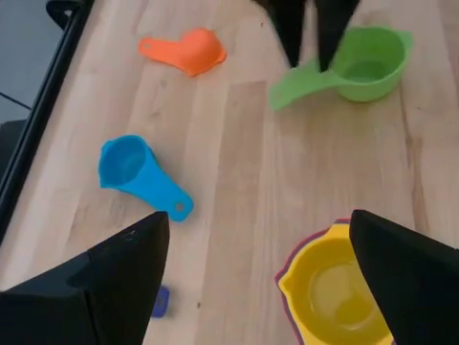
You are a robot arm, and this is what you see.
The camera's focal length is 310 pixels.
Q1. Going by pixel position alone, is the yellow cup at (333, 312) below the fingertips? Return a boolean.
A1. True

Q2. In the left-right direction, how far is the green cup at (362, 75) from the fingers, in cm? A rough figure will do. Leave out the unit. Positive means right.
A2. +13

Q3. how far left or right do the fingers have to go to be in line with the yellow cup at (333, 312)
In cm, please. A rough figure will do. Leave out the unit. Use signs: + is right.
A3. +7

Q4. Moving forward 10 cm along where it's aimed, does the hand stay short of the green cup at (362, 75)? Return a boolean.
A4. True

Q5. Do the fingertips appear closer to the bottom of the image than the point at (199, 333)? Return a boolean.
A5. False

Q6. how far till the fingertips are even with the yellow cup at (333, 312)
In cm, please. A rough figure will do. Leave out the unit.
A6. 9

